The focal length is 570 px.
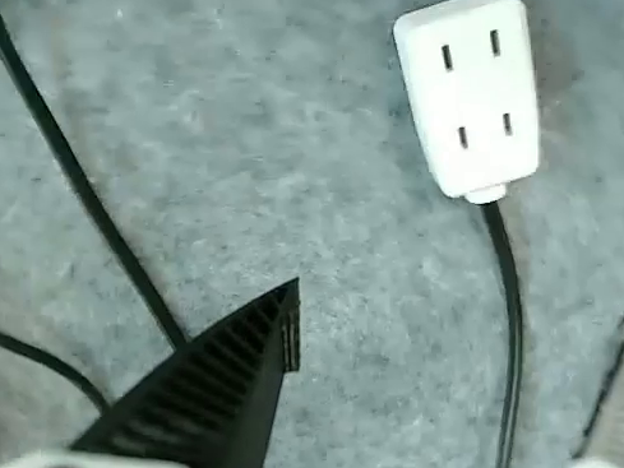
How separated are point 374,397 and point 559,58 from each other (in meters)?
0.128

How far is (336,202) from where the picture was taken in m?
0.175

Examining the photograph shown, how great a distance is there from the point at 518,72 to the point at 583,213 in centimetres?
6.0

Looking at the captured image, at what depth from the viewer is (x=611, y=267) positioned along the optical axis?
0.188 m

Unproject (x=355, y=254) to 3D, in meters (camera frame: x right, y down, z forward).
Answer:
(0.014, 0.007, 0.184)

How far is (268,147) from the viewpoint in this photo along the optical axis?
0.547 feet

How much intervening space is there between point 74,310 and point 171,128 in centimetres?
7.2

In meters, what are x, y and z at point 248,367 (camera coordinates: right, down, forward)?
(-0.011, 0.024, 0.103)

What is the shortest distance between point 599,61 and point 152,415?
0.477 feet

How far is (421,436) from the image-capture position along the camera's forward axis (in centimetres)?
21.9

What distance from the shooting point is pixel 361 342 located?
0.199 metres

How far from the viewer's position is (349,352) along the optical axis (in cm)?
20.1

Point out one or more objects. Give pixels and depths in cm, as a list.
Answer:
- outlet block (470, 110): 14.6 cm

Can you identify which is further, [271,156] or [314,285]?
[314,285]

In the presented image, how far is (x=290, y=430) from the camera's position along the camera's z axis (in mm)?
216

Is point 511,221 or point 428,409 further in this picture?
point 428,409

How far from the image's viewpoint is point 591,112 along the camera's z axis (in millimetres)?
164

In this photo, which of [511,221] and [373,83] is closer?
[373,83]
